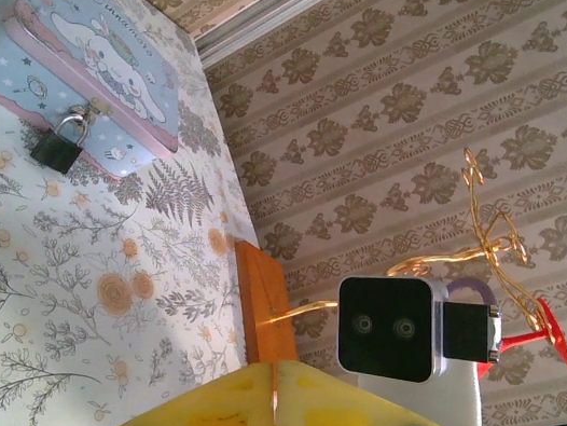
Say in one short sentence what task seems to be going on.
The gripper may be about to handle the padlocked box, though the exact task isn't clear.
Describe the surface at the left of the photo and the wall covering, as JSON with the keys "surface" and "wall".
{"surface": "white with a grey and orange botanical print", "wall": "beige and brown patterned wallpaper"}
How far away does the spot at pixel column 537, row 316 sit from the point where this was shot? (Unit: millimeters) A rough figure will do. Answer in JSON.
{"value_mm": 450}
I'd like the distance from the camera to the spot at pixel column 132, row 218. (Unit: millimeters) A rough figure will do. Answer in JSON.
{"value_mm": 430}
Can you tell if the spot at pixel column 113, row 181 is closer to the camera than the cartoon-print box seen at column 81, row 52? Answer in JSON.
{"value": false}
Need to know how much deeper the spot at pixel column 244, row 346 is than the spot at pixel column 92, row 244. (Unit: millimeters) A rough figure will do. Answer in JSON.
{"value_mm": 170}
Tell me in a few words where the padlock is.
On the front of the cartoon-print box.
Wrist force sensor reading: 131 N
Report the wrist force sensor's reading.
131 N
